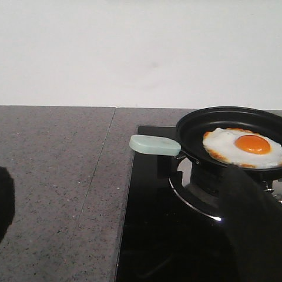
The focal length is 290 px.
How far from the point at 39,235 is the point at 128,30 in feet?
1.426

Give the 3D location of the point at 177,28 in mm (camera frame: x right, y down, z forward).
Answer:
(76, -231, 592)

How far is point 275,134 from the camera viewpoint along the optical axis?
425 mm

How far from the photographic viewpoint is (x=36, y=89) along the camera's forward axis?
0.684m

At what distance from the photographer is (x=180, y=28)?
59.1 cm

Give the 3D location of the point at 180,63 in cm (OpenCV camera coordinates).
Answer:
(8.6, -16.9, 63.1)

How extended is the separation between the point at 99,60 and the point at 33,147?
9.58 inches

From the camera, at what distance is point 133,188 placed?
1.413 feet

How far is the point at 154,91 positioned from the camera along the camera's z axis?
671 mm

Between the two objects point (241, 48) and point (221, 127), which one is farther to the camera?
point (241, 48)

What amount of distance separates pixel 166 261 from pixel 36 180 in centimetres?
24.3

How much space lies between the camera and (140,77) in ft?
2.146

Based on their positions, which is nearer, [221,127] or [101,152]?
[221,127]

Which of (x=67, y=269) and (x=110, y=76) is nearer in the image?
(x=67, y=269)

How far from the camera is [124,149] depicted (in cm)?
53.1

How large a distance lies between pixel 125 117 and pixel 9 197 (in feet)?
1.849

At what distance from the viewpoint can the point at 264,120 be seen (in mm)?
443

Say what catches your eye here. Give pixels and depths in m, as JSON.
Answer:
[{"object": "fried egg", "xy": [233, 152], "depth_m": 0.383}, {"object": "black frying pan", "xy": [190, 126], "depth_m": 0.443}]
